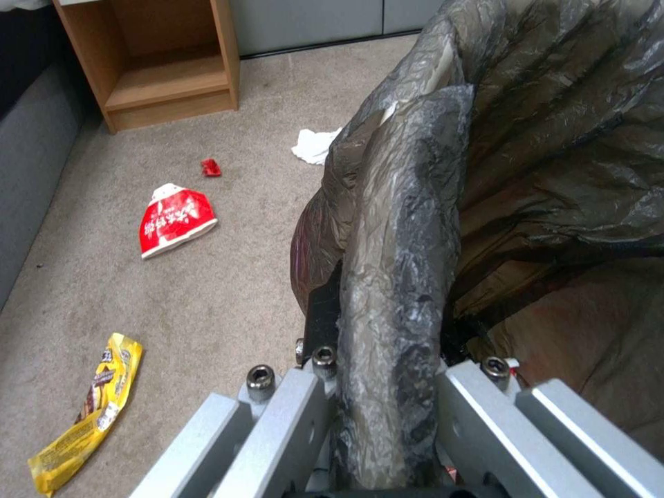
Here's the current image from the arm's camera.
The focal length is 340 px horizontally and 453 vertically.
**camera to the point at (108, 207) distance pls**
76.5 cm.

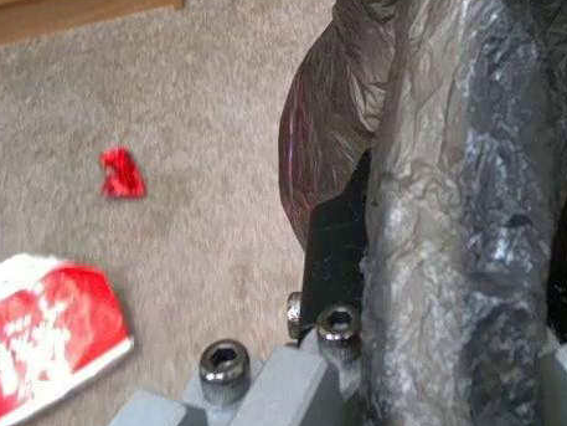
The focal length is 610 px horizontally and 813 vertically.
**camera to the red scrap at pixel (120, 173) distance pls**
69.1 cm.

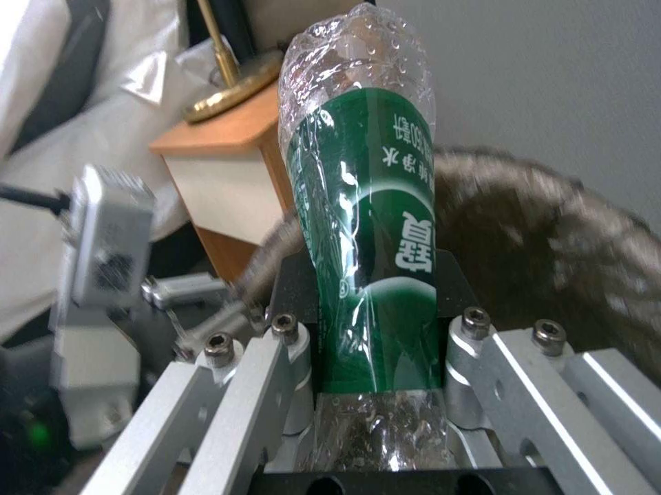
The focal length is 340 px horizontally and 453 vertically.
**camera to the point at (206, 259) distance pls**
80.8 cm.

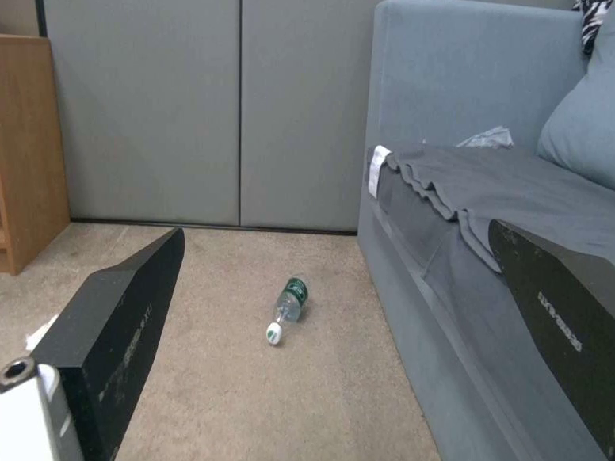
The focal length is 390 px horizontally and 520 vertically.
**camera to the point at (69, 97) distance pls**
108.3 cm.

